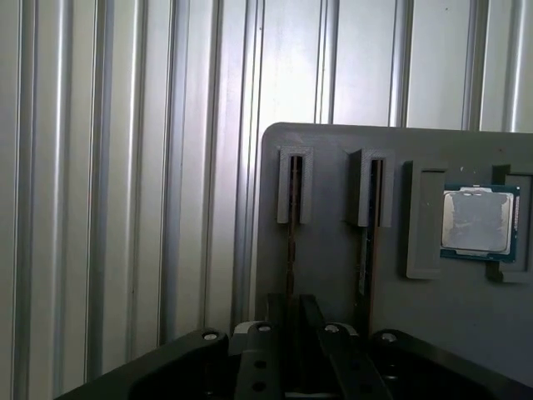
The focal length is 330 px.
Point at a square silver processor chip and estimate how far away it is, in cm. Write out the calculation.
Pixel: (480, 222)
Opposite edges: (477, 257), (481, 187)
Apparent size = sqrt((481 - 477)**2 + (257 - 187)**2) = 70 px
True size ~ 3.5 cm
Depth = focal length * true size / apparent size = 330 * 3.5 / 70 = 16.5 cm
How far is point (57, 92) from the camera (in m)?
0.172
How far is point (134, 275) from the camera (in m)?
0.176
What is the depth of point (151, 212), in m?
0.175
